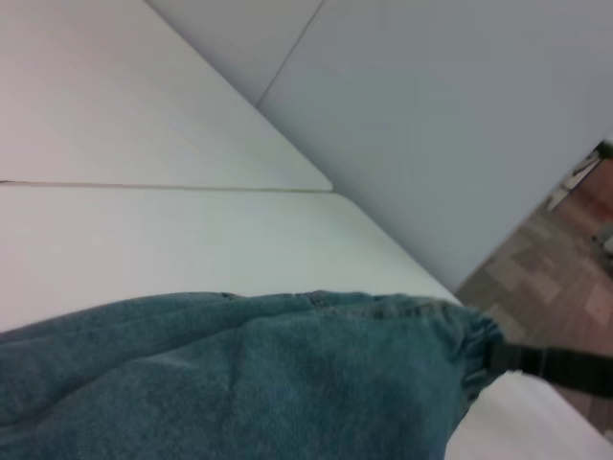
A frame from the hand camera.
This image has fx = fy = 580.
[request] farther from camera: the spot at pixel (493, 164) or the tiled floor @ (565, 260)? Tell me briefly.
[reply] Farther: the tiled floor @ (565, 260)
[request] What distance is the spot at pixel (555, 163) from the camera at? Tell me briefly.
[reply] The camera is 65.3 cm from the spot at pixel (555, 163).
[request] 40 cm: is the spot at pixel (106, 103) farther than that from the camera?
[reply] Yes.
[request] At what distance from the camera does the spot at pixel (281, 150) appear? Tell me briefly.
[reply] About 73.2 cm.
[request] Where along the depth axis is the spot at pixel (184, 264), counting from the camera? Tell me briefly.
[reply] Depth: 40.4 cm.
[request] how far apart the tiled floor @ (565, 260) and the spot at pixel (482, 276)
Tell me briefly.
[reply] About 218.3 cm, straight-line.
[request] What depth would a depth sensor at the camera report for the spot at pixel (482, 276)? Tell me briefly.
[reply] Roughly 331.0 cm from the viewpoint.
